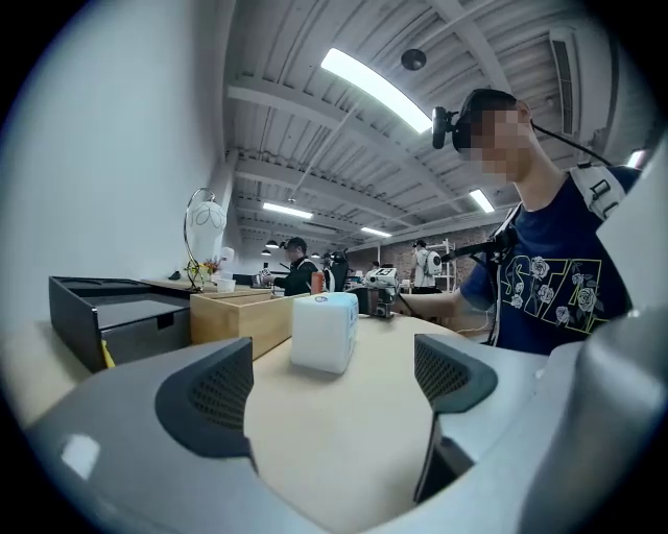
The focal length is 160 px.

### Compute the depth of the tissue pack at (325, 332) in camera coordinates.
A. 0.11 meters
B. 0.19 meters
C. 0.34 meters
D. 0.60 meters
B.

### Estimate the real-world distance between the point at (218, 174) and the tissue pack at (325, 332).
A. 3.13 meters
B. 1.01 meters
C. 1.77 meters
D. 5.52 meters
A.

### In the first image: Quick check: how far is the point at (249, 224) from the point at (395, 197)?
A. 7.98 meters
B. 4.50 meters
B.

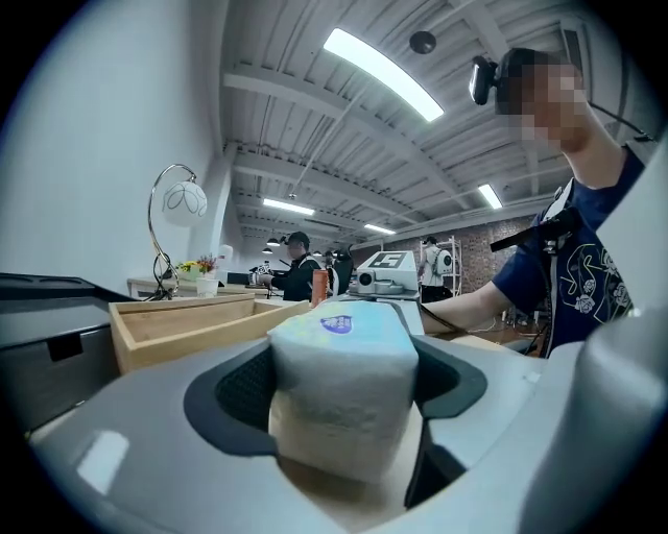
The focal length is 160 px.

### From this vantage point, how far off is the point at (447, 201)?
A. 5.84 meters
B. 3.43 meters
B.

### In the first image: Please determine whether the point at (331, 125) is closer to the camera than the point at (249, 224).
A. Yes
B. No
A.

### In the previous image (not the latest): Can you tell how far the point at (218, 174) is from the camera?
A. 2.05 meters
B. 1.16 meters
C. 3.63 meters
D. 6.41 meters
A.

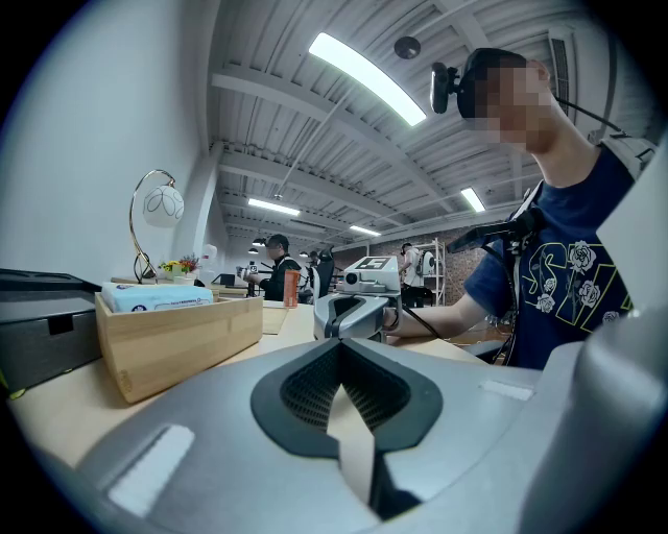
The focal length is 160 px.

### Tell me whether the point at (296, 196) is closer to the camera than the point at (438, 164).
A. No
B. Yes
A.

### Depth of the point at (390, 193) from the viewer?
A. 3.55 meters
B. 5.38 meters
A.

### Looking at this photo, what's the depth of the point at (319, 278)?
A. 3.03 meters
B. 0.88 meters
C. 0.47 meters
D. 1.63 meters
D.

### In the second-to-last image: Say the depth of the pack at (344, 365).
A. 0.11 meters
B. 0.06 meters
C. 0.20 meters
B.

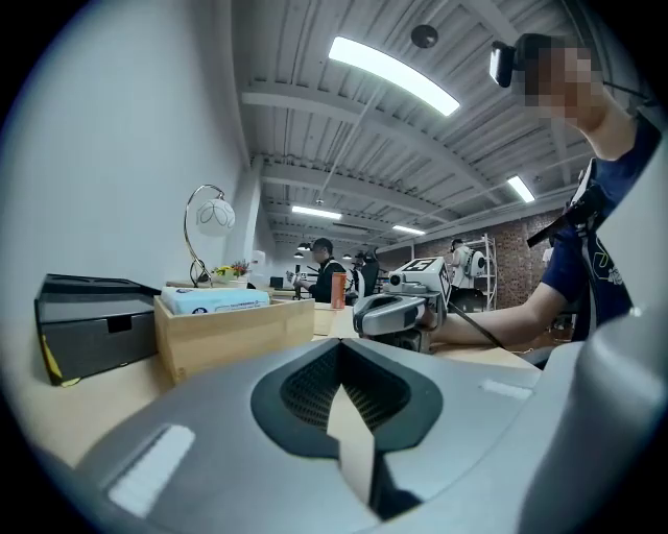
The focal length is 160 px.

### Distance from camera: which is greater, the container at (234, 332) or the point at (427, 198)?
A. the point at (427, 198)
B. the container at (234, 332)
A.

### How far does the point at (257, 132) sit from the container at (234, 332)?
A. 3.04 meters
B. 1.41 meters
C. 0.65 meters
A.

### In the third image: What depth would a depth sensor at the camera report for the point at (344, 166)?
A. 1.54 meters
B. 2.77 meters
B.

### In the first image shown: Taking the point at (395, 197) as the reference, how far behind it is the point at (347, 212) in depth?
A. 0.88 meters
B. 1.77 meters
A.

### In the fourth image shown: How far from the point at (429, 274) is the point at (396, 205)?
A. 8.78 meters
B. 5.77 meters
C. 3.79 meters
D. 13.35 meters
C.

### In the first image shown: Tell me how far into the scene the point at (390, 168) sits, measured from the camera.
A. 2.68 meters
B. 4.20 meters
A.

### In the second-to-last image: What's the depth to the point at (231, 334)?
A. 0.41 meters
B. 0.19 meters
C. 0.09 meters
B.

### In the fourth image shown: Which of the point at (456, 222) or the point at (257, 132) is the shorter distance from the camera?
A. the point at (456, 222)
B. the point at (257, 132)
B.

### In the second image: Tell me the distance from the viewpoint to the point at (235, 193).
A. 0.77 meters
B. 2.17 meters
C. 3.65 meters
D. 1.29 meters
C.

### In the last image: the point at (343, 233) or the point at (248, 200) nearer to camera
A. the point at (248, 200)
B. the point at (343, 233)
A.

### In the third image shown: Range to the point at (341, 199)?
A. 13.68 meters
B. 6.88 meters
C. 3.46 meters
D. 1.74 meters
C.

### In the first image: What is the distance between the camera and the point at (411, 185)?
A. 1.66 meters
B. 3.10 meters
B.

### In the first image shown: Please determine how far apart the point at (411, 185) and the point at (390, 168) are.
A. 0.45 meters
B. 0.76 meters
B.

